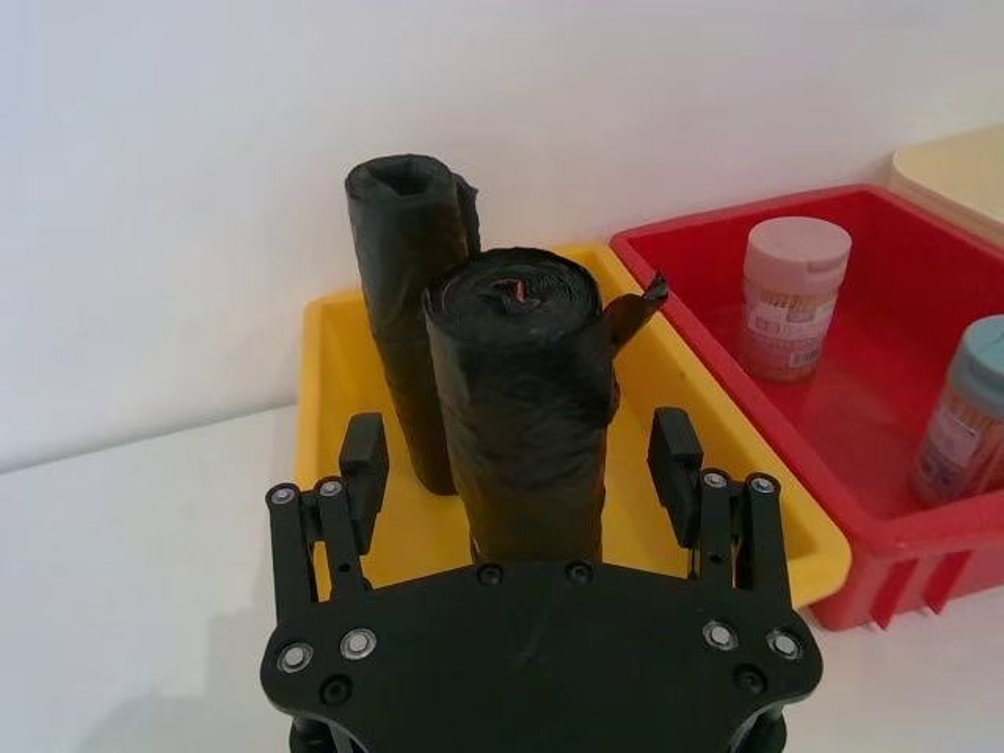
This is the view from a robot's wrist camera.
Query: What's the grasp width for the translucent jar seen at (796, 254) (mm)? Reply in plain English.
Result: Probably around 46 mm.
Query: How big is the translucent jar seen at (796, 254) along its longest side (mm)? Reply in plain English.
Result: 92 mm.
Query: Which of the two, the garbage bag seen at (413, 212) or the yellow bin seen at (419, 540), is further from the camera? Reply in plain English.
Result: That's the yellow bin.
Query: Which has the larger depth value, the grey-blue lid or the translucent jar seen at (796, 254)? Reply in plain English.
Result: The translucent jar, by depth.
